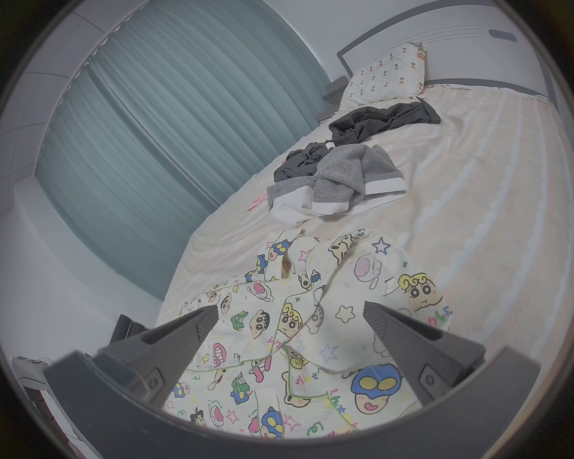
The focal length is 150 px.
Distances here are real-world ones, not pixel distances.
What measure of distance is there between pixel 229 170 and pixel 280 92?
866 millimetres

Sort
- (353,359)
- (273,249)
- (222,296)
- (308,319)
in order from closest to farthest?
1. (353,359)
2. (308,319)
3. (273,249)
4. (222,296)

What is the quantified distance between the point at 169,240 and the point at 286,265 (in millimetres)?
1697

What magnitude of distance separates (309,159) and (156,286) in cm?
231.4

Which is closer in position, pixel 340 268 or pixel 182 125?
pixel 340 268

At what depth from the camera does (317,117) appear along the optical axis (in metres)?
1.361

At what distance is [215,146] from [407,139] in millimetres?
1379

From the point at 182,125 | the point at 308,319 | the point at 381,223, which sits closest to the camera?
the point at 308,319

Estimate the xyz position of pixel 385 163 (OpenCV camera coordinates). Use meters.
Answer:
(0.187, -0.126, 0.247)

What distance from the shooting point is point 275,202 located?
403mm

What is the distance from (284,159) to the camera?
3.010 ft

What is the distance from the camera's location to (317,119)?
4.508 ft

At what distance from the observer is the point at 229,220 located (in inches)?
29.82

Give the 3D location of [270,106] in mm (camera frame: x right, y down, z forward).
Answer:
(-147, -1107, 1155)

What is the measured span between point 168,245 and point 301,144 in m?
1.651

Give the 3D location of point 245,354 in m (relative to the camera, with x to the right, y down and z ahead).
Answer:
(-0.066, 0.200, 0.202)

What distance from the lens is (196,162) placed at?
1.193m

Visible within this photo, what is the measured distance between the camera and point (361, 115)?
0.390m

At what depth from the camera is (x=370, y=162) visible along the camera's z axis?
0.839 ft

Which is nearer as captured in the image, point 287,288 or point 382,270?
point 382,270

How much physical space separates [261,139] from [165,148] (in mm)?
876

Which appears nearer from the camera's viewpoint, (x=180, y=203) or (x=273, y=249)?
(x=273, y=249)

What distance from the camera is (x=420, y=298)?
11.5 centimetres
